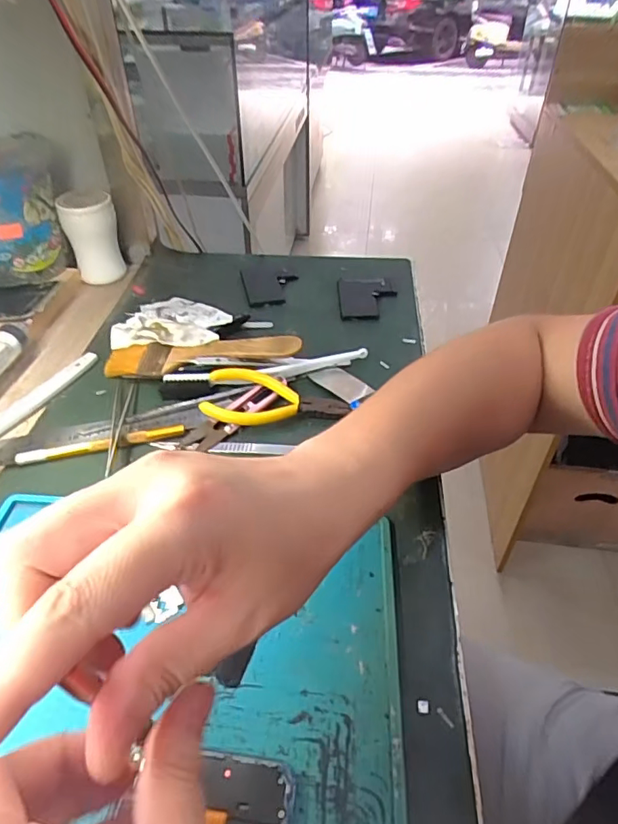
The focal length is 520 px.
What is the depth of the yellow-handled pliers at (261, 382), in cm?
40.5
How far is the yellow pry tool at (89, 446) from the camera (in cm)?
38.0
